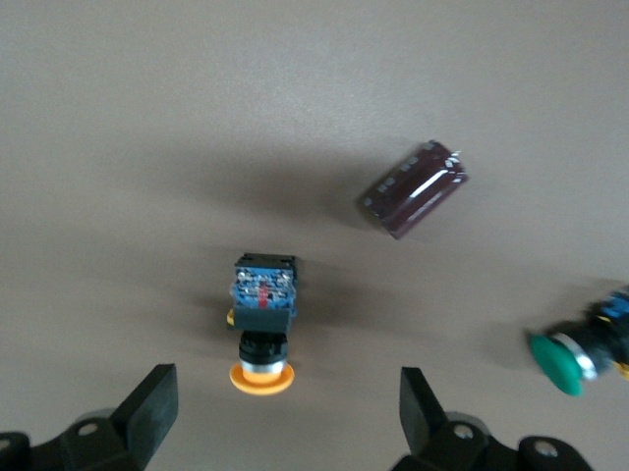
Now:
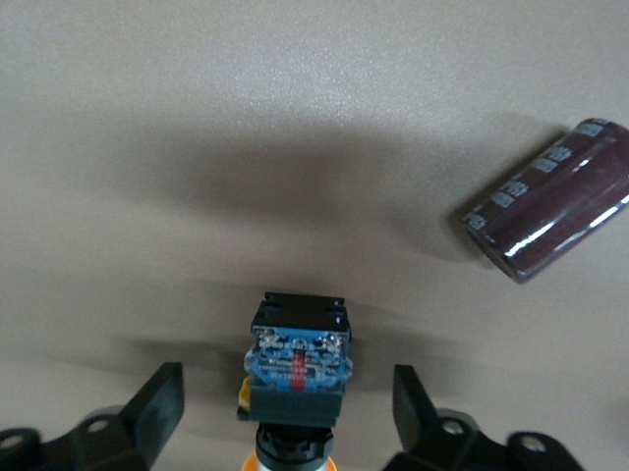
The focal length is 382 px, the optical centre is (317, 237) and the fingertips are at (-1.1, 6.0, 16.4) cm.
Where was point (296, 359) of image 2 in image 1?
[261, 287]
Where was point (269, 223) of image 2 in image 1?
[246, 207]
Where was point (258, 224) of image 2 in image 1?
[239, 207]
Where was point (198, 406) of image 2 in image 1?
[199, 334]
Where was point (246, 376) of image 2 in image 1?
[232, 310]
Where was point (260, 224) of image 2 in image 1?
[240, 207]
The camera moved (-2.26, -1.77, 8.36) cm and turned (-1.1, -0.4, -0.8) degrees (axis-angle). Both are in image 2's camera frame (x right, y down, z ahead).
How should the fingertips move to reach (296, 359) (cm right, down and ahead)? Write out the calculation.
Match in image 1: (261, 287)
Lens distortion: small
Corrected for the turn = (261, 287) rotated by (1.1, 0.4, 0.8) degrees = (263, 279)
Shift in y = 279 - 359 = -80 px
Pixels from centre = 279 - 237 = 42 px
Depth = (focal length × move down - pixels from centre × move ahead) / shift = (382 × (-1.77) - 42 × 8.36) / (-80) = (-676.14 - 351.12) / (-80) = -1027.26 / (-80) = 12.8 cm
Right of the camera = (x - centre x) × depth / focal length = (296 - 317) × 12.8 / 382 = -0.7 cm
Down from the camera = (y - centre y) × depth / focal length = (359 - 237) × 12.8 / 382 = 4.1 cm
From the fingertips = (right, down, depth) - fingertips = (-0.7, 4.1, 12.8) - (-1.1, 6.0, 16.4) = (0.4, -1.9, -3.6) cm
Between the fingers? no
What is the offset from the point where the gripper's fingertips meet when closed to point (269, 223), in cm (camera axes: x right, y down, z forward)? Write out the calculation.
Match in image 1: (246, 207)
Lens distortion: small
Corrected for the turn = (246, 207) rotated by (1.1, 0.4, 0.8) degrees = (249, 199)
Shift in y = 199 - 223 = -24 px
Pixels from centre = 199 - 237 = -38 px
Depth = (focal length × move down - pixels from centre × move ahead) / shift = (382 × (-1.77) - (-38) × 8.36) / (-24) = (-676.14 - (-317.68)) / (-24) = -358.46 / (-24) = 14.9 cm
Right of the camera = (x - centre x) × depth / focal length = (269 - 317) × 14.9 / 382 = -1.9 cm
Down from the camera = (y - centre y) × depth / focal length = (223 - 237) × 14.9 / 382 = -0.5 cm
From the fingertips = (right, down, depth) - fingertips = (-1.9, -0.5, 14.9) - (-1.1, 6.0, 16.4) = (-0.8, -6.5, -1.5) cm
Between the fingers? no
